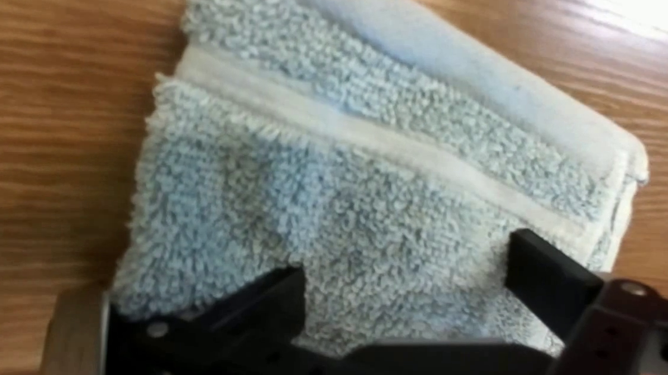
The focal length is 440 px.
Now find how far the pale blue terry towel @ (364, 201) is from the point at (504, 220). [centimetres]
5.5

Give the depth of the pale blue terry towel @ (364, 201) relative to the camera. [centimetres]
13.4

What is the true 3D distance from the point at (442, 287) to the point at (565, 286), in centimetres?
3.7

